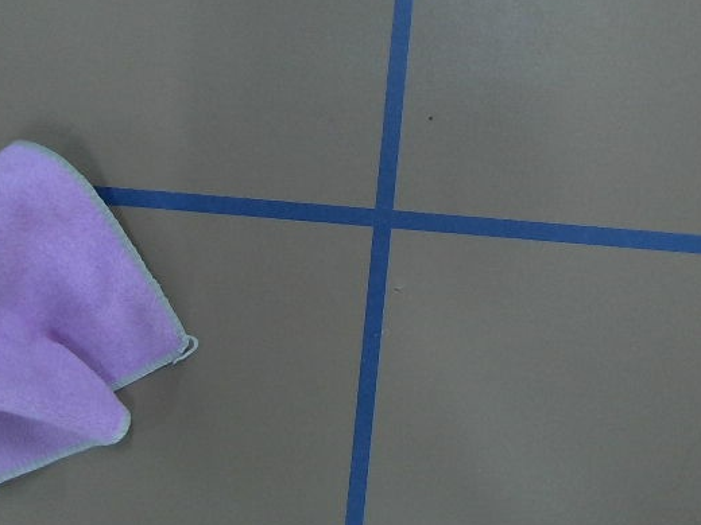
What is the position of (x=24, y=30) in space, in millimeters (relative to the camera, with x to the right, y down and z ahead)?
(-183, -131, 356)

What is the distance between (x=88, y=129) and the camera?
35.5 centimetres

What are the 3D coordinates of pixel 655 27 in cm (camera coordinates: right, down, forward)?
(16.2, -12.5, 32.4)

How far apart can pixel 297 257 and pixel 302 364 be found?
0.193ft

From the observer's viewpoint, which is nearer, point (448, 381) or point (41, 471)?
point (448, 381)

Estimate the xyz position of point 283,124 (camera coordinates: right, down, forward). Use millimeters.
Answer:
(-37, -76, 344)

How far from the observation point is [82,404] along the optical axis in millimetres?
330

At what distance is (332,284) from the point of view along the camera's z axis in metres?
0.343

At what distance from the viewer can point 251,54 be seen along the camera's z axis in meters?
0.344

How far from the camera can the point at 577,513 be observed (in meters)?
0.333

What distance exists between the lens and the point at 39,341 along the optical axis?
34.6 cm

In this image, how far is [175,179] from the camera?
1.151 ft

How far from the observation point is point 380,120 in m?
0.339

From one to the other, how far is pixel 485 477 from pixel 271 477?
11.8 centimetres

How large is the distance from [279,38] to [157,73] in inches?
2.80

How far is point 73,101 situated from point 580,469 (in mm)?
346

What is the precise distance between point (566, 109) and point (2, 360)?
32.0cm

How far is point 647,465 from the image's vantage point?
330mm

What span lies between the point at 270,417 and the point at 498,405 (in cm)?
12.5

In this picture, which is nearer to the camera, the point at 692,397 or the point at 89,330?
the point at 692,397
